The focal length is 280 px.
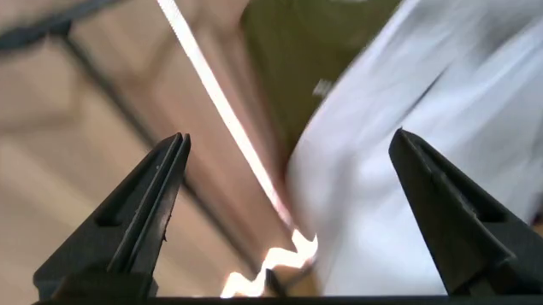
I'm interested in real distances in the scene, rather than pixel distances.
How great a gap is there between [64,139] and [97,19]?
0.242 meters

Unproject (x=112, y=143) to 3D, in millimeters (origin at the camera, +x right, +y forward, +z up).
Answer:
(-334, 582, 20)

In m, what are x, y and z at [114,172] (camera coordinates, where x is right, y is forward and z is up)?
(-0.350, 0.617, -0.044)

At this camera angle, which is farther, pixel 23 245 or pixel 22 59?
pixel 23 245

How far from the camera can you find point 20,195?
534 mm

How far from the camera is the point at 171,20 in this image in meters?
0.492

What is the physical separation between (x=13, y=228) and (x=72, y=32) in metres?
0.431

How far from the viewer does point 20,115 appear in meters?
0.478

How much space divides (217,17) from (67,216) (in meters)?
0.536

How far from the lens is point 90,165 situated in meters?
0.594

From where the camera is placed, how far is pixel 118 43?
494 mm

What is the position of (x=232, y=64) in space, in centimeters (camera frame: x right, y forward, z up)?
(-8.6, 61.3, 19.4)

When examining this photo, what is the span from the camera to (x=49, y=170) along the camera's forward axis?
1.806 ft

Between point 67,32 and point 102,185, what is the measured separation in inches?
12.94

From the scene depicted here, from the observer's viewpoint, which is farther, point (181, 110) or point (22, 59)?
point (181, 110)

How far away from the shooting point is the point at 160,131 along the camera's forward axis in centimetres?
63.8

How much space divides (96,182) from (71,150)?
0.310 ft

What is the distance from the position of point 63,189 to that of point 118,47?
1.063ft

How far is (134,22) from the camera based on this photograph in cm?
47.5

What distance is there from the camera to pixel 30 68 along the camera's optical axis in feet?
1.483
